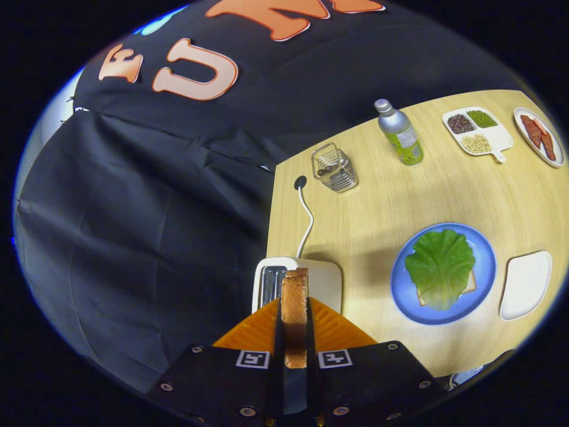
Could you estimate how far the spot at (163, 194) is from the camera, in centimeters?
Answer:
Roughly 74.3 cm from the viewpoint.
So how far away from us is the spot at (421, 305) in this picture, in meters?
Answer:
Depth: 0.240 m.
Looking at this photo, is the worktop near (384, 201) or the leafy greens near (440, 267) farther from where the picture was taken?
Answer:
The worktop, it's more distant.
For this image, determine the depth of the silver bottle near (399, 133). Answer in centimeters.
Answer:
About 26.9 cm from the camera.
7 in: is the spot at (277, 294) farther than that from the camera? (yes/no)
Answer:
yes
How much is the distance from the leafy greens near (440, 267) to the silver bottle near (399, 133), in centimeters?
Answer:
Straight line: 27.3 cm.
